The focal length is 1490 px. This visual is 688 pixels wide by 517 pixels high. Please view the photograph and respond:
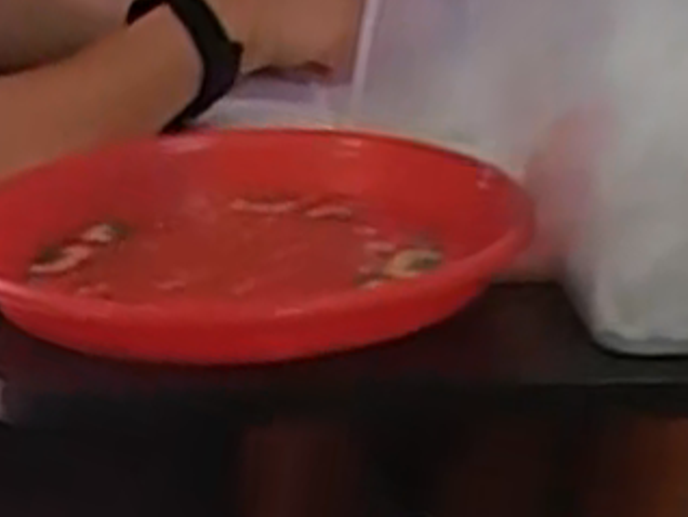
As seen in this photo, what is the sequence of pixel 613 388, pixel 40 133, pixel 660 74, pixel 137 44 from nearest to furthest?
pixel 613 388
pixel 660 74
pixel 40 133
pixel 137 44

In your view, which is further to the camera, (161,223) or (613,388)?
(161,223)

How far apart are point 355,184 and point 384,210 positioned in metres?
0.02

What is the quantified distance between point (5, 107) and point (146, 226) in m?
0.11

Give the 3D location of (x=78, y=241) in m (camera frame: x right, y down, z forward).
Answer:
(-0.118, -0.008, 0.660)

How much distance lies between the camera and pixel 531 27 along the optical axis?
803 millimetres

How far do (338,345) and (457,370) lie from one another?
45mm

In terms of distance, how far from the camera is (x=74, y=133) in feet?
2.36

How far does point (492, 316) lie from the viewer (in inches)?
22.72

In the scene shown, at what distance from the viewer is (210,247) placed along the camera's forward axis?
66.4cm

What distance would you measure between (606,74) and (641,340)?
0.545 ft

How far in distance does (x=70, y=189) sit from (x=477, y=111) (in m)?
0.28

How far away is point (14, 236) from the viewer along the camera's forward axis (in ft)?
2.19

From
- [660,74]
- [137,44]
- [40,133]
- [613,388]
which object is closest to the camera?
[613,388]

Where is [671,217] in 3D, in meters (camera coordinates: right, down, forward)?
(0.117, -0.014, 0.551)

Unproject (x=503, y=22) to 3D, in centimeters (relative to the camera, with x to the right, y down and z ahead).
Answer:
(8.3, -12.5, 81.4)

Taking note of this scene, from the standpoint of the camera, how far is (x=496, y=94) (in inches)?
33.92

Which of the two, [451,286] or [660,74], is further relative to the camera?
[660,74]

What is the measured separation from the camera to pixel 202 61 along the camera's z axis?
797 mm

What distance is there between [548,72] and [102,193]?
0.27 metres

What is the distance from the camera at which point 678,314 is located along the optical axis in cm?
55.6

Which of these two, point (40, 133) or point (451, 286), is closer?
point (451, 286)

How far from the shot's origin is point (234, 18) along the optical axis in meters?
0.85
